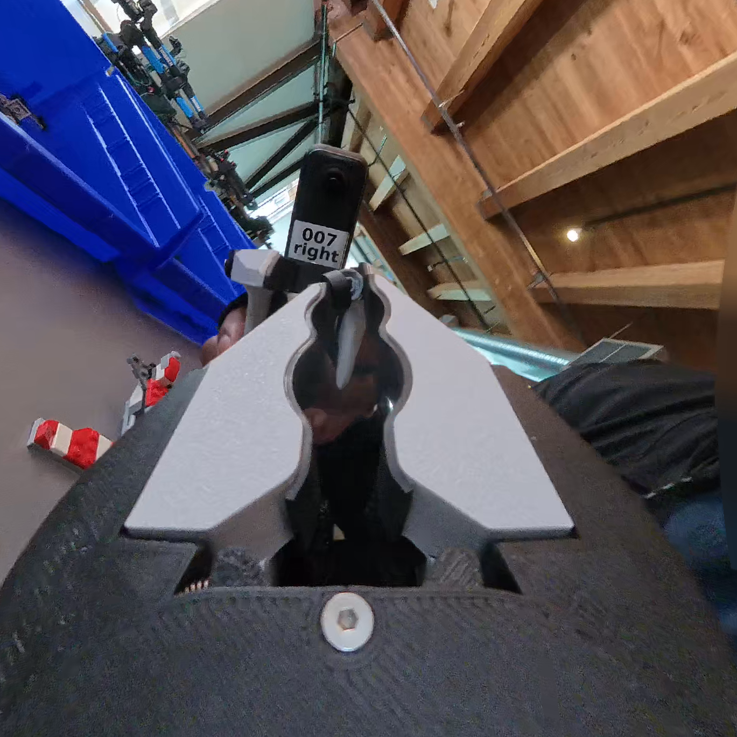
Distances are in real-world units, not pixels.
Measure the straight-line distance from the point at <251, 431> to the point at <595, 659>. 5.8 centimeters
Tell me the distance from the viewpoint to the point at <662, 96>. 242.2 centimeters
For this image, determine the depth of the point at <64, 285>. 30.2 centimeters
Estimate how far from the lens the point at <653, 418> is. 36.5 centimeters
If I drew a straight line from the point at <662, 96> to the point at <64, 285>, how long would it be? 320.7 centimeters
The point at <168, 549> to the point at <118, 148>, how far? 50.5 centimeters
